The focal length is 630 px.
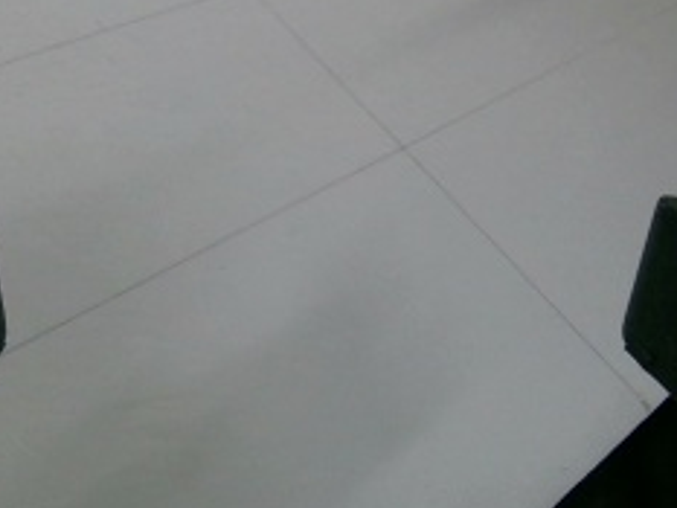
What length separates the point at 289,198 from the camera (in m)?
0.193

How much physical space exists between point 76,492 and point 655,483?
14.7cm

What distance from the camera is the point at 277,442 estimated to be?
153 mm

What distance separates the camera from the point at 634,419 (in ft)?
0.596

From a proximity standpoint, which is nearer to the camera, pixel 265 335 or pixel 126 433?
pixel 126 433

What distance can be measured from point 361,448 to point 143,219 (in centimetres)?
8.8

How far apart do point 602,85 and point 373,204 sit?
0.388 ft

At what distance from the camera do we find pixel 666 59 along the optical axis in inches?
10.82

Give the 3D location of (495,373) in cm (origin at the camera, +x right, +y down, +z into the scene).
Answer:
(4.3, 3.3, 17.9)

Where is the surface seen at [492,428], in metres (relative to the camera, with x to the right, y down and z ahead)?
(0.040, 0.046, 0.170)

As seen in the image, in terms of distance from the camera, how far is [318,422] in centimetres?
15.9

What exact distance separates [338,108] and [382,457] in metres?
0.118

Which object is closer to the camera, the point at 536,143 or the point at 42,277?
the point at 42,277

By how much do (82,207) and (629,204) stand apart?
179 millimetres

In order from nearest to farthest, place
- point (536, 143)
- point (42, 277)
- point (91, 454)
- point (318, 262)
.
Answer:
point (91, 454) → point (42, 277) → point (318, 262) → point (536, 143)

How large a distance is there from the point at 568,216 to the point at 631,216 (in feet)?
0.079

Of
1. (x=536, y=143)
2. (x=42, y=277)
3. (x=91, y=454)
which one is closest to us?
(x=91, y=454)

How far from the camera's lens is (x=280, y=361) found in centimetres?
16.5

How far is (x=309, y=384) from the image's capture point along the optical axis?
163mm

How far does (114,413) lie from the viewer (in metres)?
0.147

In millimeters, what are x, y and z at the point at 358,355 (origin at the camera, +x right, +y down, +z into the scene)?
(5, 27, 171)

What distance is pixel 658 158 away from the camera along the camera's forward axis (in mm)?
242
